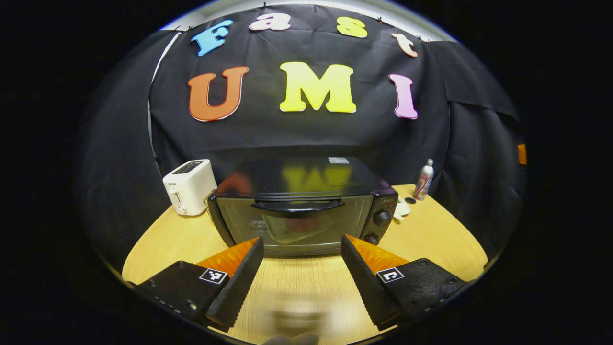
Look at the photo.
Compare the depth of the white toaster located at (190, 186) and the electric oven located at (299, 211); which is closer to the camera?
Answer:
the electric oven
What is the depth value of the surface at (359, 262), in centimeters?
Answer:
9.0 cm
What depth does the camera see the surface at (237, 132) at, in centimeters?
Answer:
57.3 cm
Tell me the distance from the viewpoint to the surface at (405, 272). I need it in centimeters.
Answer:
5.9 cm
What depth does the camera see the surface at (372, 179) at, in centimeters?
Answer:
26.6 cm
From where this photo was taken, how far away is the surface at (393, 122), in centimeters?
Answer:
60.7 cm
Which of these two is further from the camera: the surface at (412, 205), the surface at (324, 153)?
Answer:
the surface at (324, 153)
